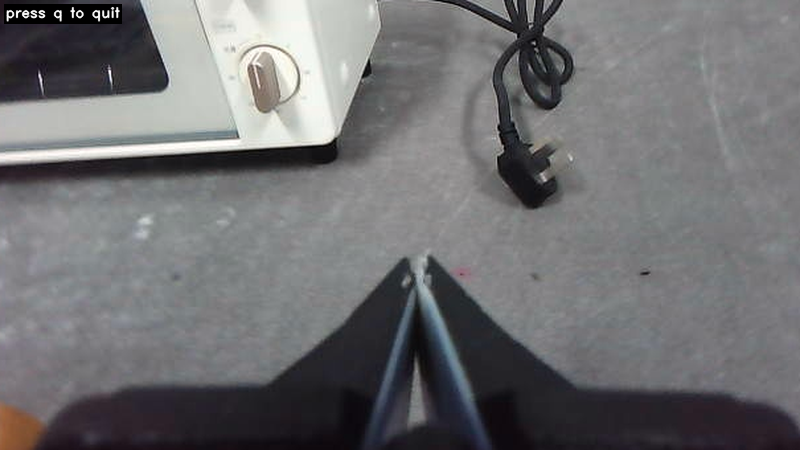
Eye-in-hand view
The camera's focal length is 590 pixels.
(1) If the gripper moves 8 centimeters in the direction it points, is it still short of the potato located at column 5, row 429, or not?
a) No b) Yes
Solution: a
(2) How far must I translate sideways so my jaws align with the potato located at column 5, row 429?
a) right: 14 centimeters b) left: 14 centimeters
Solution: b
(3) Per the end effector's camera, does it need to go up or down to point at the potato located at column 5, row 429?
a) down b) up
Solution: a
